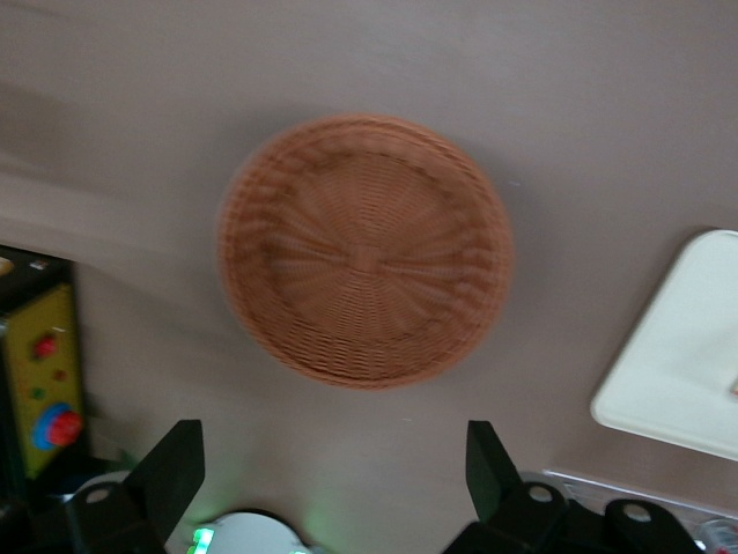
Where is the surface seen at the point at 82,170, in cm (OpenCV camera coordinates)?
(-31.5, -11.7, 49.5)

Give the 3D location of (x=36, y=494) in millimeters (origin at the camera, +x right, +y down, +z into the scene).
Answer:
(-415, 271, 557)

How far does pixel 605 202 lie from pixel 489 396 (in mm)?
266

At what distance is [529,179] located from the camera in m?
0.45

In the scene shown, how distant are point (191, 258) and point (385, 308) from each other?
0.23m

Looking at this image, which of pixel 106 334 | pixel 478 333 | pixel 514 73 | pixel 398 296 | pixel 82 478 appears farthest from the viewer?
pixel 82 478

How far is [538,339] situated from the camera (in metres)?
0.52

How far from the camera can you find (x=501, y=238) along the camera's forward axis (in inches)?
16.88

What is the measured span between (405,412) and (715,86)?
1.561 feet

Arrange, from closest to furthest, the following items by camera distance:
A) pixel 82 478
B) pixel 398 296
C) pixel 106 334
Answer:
1. pixel 398 296
2. pixel 106 334
3. pixel 82 478

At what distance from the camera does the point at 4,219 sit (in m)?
0.53

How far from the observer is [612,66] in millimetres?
408

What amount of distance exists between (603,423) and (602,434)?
0.03 meters

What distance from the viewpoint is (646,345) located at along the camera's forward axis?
0.51 metres

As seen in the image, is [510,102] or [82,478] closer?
[510,102]

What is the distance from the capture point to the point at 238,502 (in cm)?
68.4

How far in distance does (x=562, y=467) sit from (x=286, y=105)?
57.0 cm

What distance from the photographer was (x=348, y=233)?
48.2cm

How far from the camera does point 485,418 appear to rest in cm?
57.7

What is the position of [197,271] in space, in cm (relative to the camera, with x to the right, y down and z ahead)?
(-20.3, -0.7, 53.1)

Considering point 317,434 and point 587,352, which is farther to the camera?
point 317,434

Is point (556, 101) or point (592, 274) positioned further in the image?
point (592, 274)

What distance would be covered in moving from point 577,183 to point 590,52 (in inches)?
4.66
